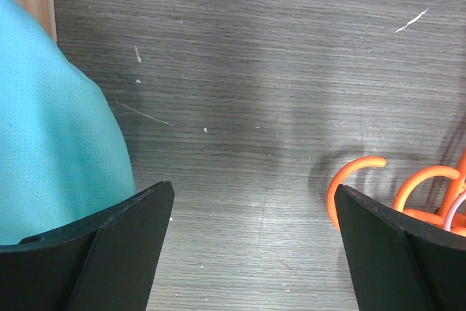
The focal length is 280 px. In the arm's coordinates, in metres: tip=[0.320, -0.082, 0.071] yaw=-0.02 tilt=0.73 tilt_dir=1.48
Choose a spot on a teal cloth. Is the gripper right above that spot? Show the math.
Teal cloth: pixel (57, 174)
Going straight down, the gripper lands at: (248, 170)
Gap right in the picture ≈ -0.090 m
Gap up in the picture ≈ 0.012 m
Picture right, in the arm's axes = (cos(yaw), sin(yaw)) = (cos(-0.02), sin(-0.02)) = (1.000, -0.020)
Picture up, in the arm's axes = (-sin(yaw), cos(yaw)) = (0.020, 1.000)
Move = gap right × picture right + gap up × picture up = -0.090 × (1.000, -0.020) + 0.012 × (0.020, 1.000) = (-0.090, 0.014) m
Target = tip + move = (0.320, -0.082) + (-0.090, 0.014) = (0.230, -0.068) m
Distance to move = √((-0.090)² + 0.014²) = 0.091 m
Lined up (within 0.02 m)? 0.091 ≥ 0.02, so no
